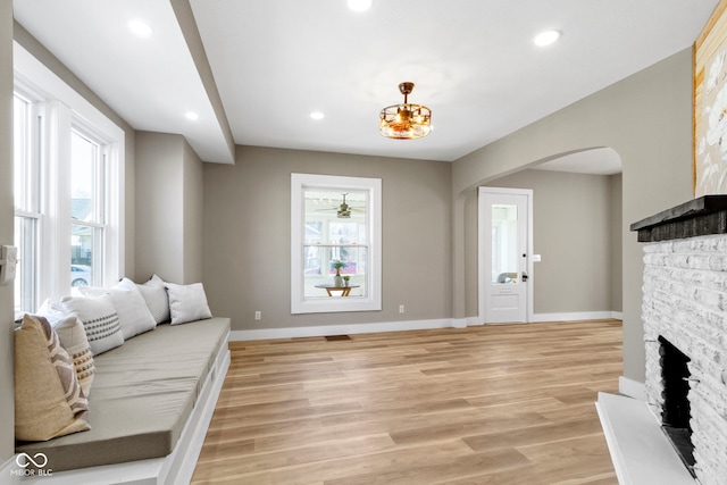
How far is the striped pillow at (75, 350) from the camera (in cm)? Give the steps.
Endpoints: (56, 322), (88, 395)
Actual span ≈ 36.9 cm
Span in pixels = √((88 − 56)² + (395 − 322)²) = 80 px
Focal length ≈ 370 px
Distance from the camera = focal length × actual span ÷ span in pixels = 370 × 36.9 ÷ 80 = 170.7 cm
